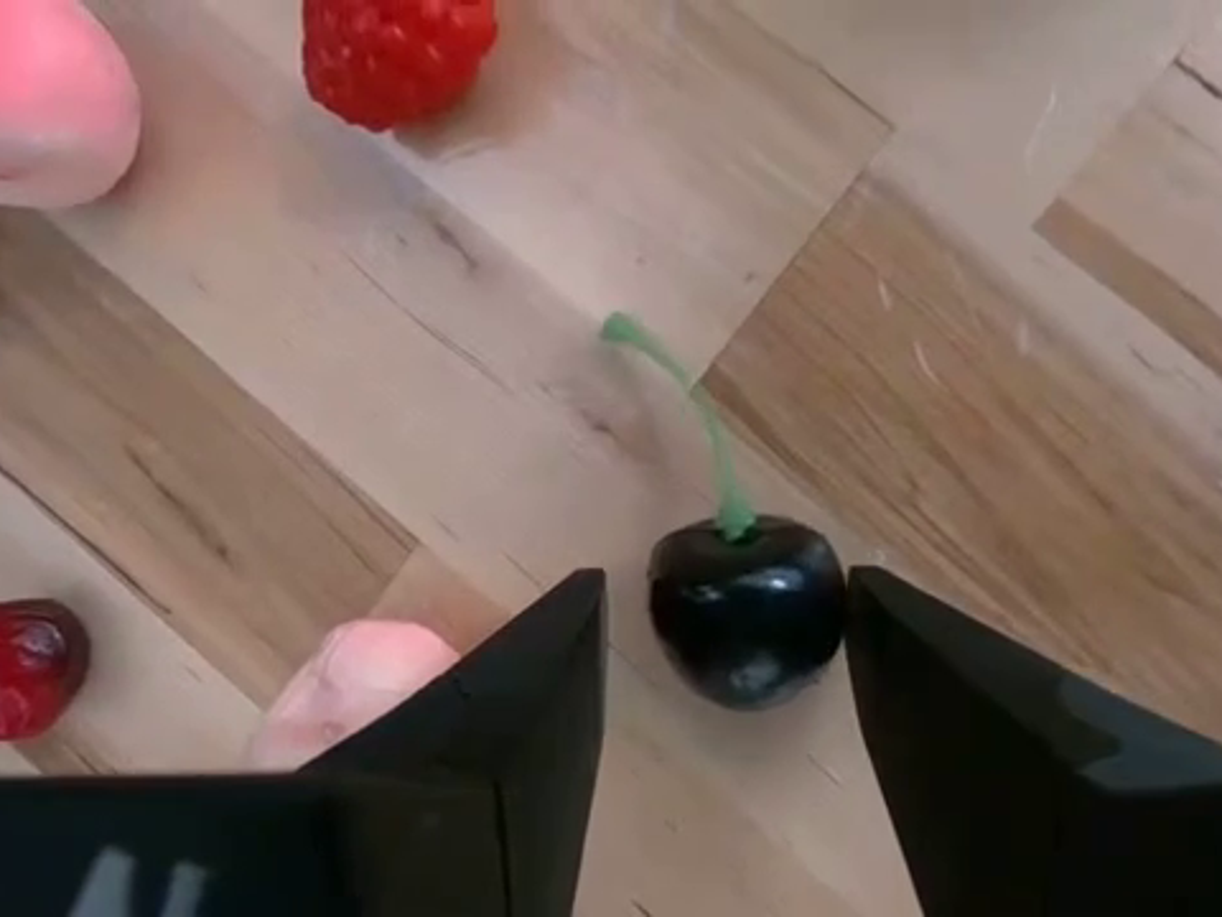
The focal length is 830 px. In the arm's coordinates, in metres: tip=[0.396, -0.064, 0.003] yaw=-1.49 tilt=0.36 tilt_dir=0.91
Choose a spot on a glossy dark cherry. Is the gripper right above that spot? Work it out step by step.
Glossy dark cherry: pixel (744, 607)
Spot straight below the gripper: (739, 599)
Gap right in the image ~ 0.001 m
Gap up in the image ~ 0.000 m
Image right, in the arm's axes = (cos(yaw), sin(yaw)) = (cos(-1.49), sin(-1.49)) = (0.081, -0.997)
Image up, in the arm's axes = (-sin(yaw), cos(yaw)) = (0.997, 0.081)
Move = gap right * image right + gap up * image up = 0.001 * (0.081, -0.997) + 0.000 * (0.997, 0.081) = (0.000, -0.001) m
New position = tip + move = (0.396, -0.064) + (0.000, -0.001) = (0.396, -0.065) m
Distance to move = sqrt(0.000**2 + (-0.001)**2) = 0.001 m
Lined up (within 0.02 m)? 0.001 < 0.02, so yes
